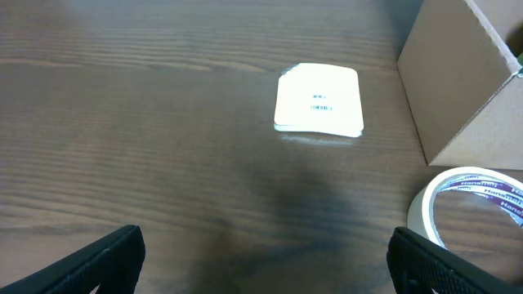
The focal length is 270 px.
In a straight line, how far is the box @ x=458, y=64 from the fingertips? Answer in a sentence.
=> The straight-line distance between the gripper tips and the box @ x=458, y=64 is 18.4 centimeters.
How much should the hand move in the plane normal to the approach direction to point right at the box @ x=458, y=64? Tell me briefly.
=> Move the gripper 13.5 centimeters right and 4.4 centimeters up.
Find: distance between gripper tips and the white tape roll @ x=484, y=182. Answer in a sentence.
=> The Euclidean distance from the gripper fingertips to the white tape roll @ x=484, y=182 is 18.9 centimeters.
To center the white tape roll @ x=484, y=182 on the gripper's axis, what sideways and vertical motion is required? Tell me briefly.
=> It's 16.2 centimeters right and 3.5 centimeters down.
